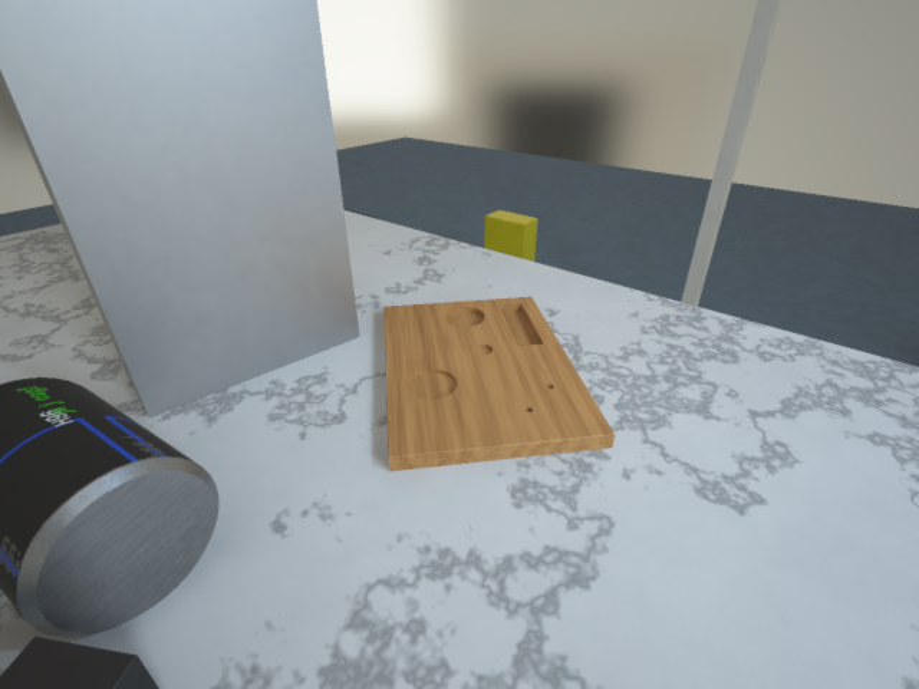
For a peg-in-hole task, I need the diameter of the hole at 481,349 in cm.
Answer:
1.7 centimetres
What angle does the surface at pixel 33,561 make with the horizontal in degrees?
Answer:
63°
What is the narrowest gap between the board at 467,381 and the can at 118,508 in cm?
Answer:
8.6 centimetres
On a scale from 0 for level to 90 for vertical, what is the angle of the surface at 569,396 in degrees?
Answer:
0°
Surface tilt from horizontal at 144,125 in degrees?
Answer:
90°
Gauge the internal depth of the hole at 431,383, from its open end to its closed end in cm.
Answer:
0.4 centimetres
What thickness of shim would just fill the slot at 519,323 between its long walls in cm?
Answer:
2.1 centimetres
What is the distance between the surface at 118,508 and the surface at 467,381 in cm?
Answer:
20.6 centimetres
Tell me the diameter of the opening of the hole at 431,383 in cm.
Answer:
3.5 centimetres
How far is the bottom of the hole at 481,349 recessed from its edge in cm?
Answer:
0.4 centimetres
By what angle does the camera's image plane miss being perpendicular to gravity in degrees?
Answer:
58°
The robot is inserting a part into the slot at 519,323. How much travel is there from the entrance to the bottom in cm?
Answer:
0.8 centimetres
